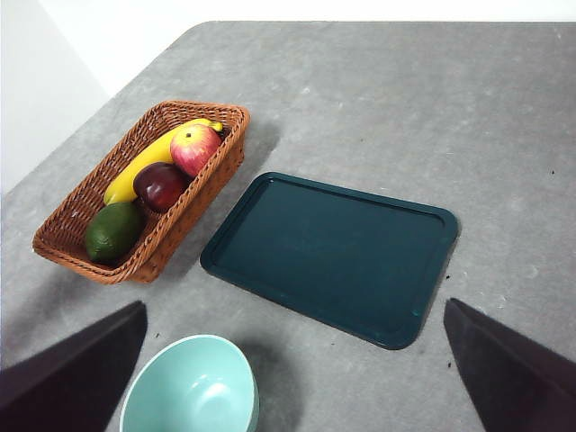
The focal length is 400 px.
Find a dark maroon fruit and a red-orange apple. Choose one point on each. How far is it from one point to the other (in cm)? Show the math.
Dark maroon fruit: at (160, 184), depth ≈ 51.6 cm
Red-orange apple: at (196, 148), depth ≈ 53.0 cm
Difference across the image ≈ 6.4 cm
Depth difference = 53.0 - 51.6 = 1.4 cm
Total distance = sqrt(difference across the image^2 + depth difference^2) = sqrt(6.4^2 + 1.4^2) = 6.6 cm
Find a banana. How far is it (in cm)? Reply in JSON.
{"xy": [137, 167], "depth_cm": 57.0}
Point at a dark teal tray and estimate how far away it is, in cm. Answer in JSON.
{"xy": [333, 256], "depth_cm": 44.4}
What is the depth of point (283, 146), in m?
0.591
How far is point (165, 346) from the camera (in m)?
0.441
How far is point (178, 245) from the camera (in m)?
0.526
